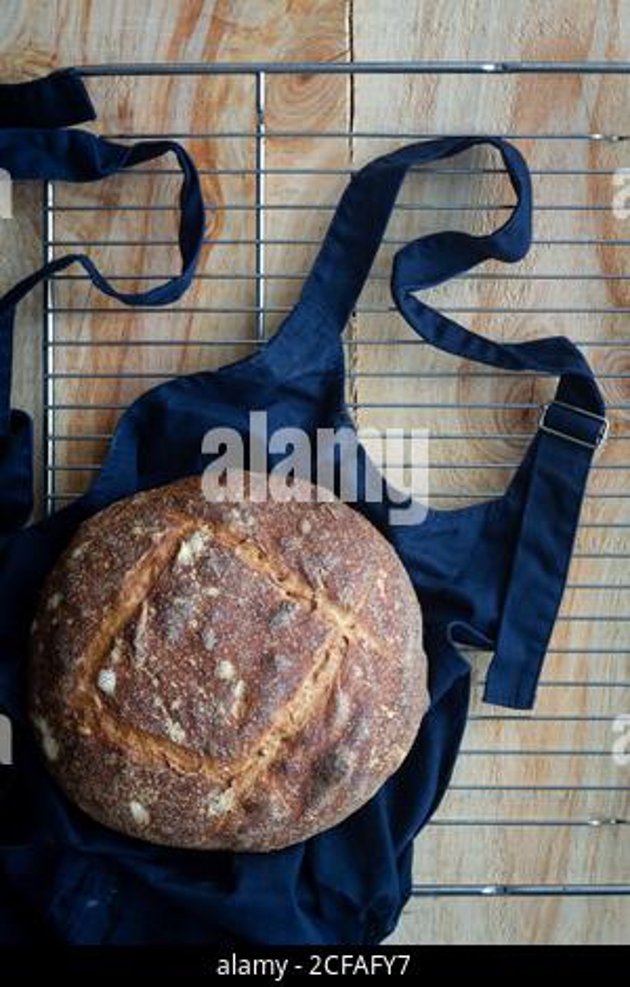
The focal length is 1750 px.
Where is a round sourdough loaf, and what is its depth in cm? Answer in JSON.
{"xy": [227, 668], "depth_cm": 95.1}
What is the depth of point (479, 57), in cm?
106.6
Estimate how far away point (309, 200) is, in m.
1.067
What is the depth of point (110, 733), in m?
0.956
